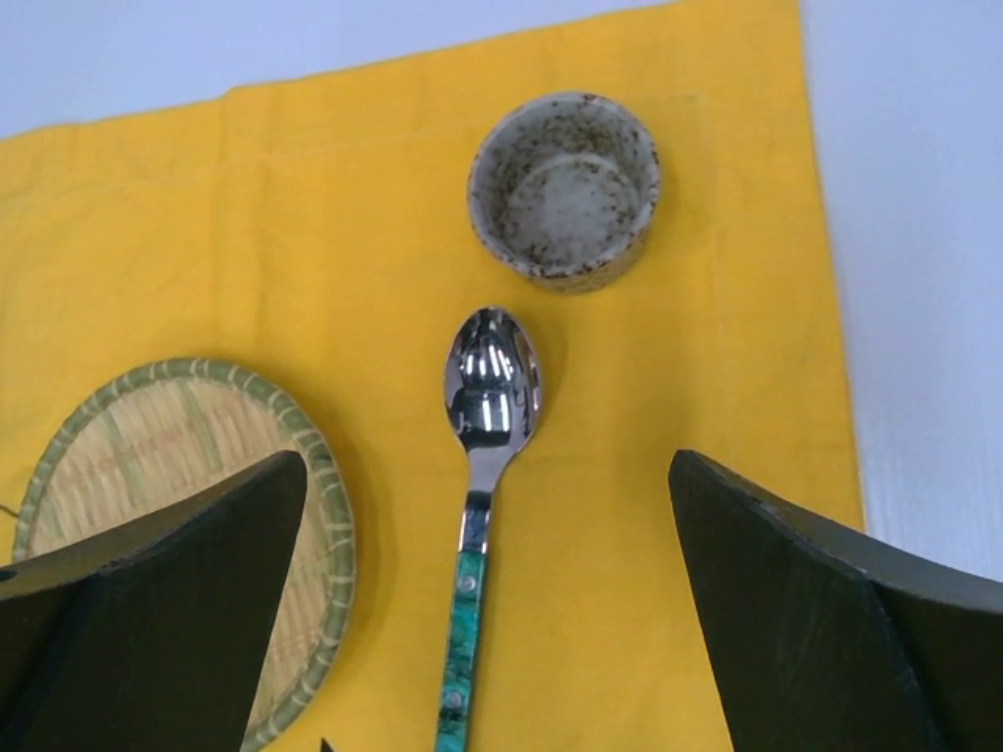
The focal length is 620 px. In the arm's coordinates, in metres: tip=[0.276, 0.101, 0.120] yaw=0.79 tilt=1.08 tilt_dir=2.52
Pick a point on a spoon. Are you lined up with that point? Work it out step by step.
Spoon: pixel (492, 375)
Spot straight below the gripper: (559, 476)
Gap right in the picture ≈ -0.021 m
Gap up in the picture ≈ 0.038 m
Picture right, in the arm's axes = (cos(yaw), sin(yaw)) = (cos(0.79), sin(0.79)) = (0.704, 0.710)
Picture up, in the arm's axes = (-sin(yaw), cos(yaw)) = (-0.710, 0.704)
Move = gap right * picture right + gap up * picture up = -0.021 * (0.704, 0.710) + 0.038 * (-0.710, 0.704) = (-0.042, 0.012) m
Target = tip + move = (0.276, 0.101) + (-0.042, 0.012) = (0.234, 0.113) m
Distance to move = sqrt((-0.042)^2 + 0.012^2) = 0.044 m
Lined up (within 0.02 m)? 0.044 >= 0.02, so no
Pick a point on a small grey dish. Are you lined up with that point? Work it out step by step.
Small grey dish: pixel (566, 176)
Spot straight below the gripper: (559, 476)
Gap right in the picture ≈ 0.006 m
Gap up in the picture ≈ 0.127 m
Picture right, in the arm's axes = (cos(yaw), sin(yaw)) = (cos(0.79), sin(0.79)) = (0.704, 0.710)
Picture up, in the arm's axes = (-sin(yaw), cos(yaw)) = (-0.710, 0.704)
Move = gap right * picture right + gap up * picture up = 0.006 * (0.704, 0.710) + 0.127 * (-0.710, 0.704) = (-0.086, 0.094) m
Target = tip + move = (0.276, 0.101) + (-0.086, 0.094) = (0.190, 0.195) m
Distance to move = sqrt((-0.086)^2 + 0.094^2) = 0.127 m
Lined up (within 0.02 m)? 0.127 >= 0.02, so no
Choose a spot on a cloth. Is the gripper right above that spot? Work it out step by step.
Cloth: pixel (276, 227)
Spot straight below the gripper: (559, 476)
Gap right in the picture ≈ -0.137 m
Gap up in the picture ≈ 0.120 m
Picture right, in the arm's axes = (cos(yaw), sin(yaw)) = (cos(0.79), sin(0.79)) = (0.704, 0.710)
Picture up, in the arm's axes = (-sin(yaw), cos(yaw)) = (-0.710, 0.704)
Move = gap right * picture right + gap up * picture up = -0.137 * (0.704, 0.710) + 0.120 * (-0.710, 0.704) = (-0.182, -0.013) m
Target = tip + move = (0.276, 0.101) + (-0.182, -0.013) = (0.094, 0.088) m
Distance to move = sqrt((-0.182)^2 + (-0.013)^2) = 0.182 m
Lined up (within 0.02 m)? 0.182 >= 0.02, so no
